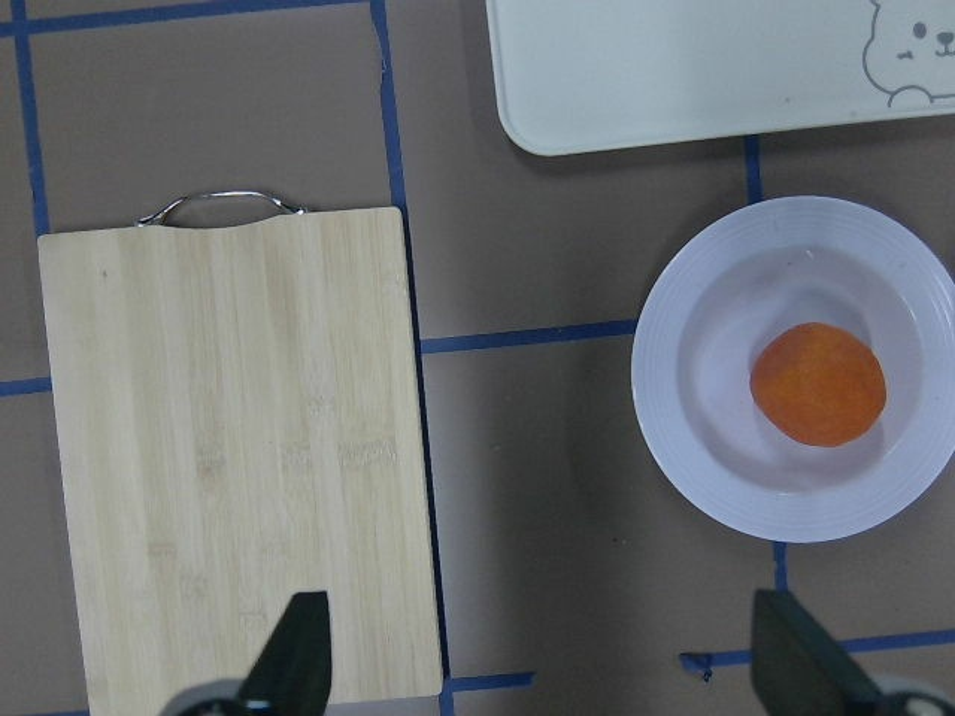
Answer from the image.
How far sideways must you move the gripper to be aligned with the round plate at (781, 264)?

18.1cm right

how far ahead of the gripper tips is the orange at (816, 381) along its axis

about 24.9cm

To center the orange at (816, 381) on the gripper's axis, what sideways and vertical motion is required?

18.2cm right / 1.8cm up

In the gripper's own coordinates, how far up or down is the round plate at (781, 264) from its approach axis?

8.7cm up

